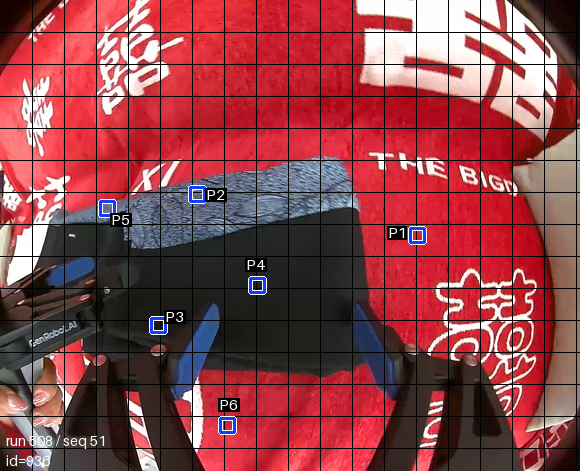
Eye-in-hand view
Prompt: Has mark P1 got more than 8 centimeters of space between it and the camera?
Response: Yes

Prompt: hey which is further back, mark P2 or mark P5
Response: Mark P5

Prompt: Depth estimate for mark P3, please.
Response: 14.8 centimeters

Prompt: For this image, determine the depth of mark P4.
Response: 14.7 centimeters

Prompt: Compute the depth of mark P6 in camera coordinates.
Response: 15.0 centimeters

